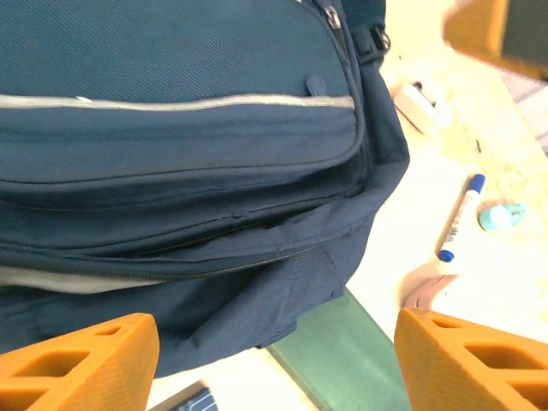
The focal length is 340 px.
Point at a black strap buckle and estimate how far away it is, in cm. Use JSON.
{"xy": [373, 44], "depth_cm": 27.2}
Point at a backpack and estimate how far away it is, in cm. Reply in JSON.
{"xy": [204, 154], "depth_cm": 17.5}
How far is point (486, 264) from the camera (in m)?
0.358
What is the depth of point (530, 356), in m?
0.065
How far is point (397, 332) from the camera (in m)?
0.094
